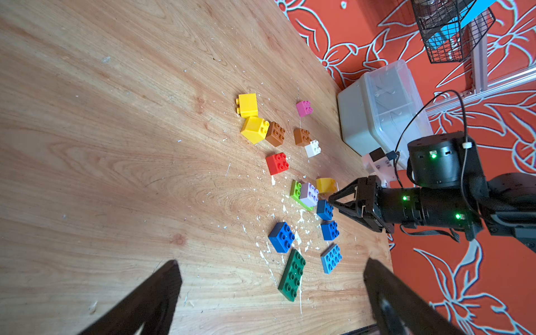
In the image, should the lilac brick @ (310, 192) move up or down to reach the pink brick @ (304, 107)? up
To end up at the blue brick @ (281, 237), does the pink brick @ (304, 107) have to move farther from the camera or closer to it? closer
Answer right or left: which side of the gripper is the blue brick @ (281, 237) on in the image? right
State whether the pink brick @ (304, 107) appears to the right or left of the fingertips in the image. right
Do the jaws appear to the left of the lilac brick @ (310, 192)? yes
